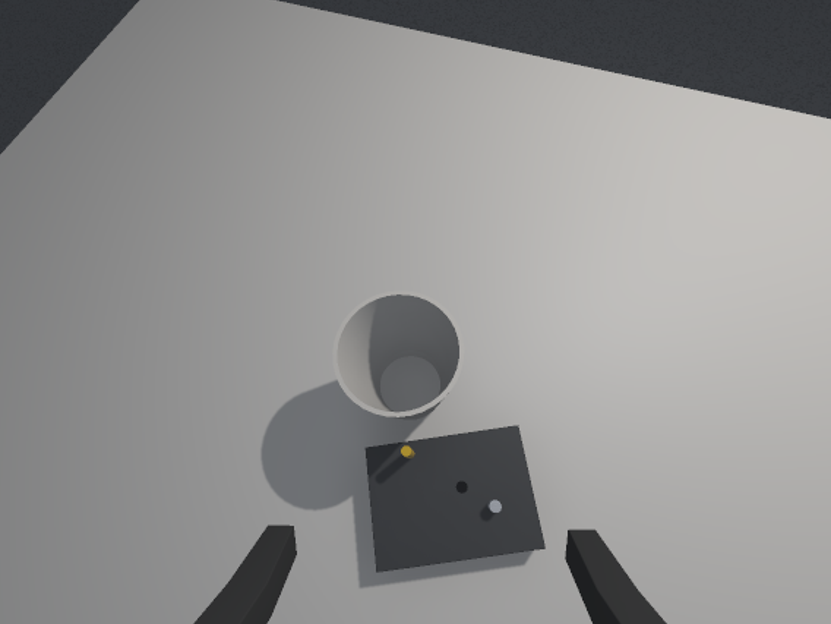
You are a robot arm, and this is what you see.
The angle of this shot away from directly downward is 24 degrees.
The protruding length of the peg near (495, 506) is 1 centimetre.
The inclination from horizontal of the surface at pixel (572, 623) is 0 degrees.
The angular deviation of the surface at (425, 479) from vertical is 90 degrees.
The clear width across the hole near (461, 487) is 1 centimetre.
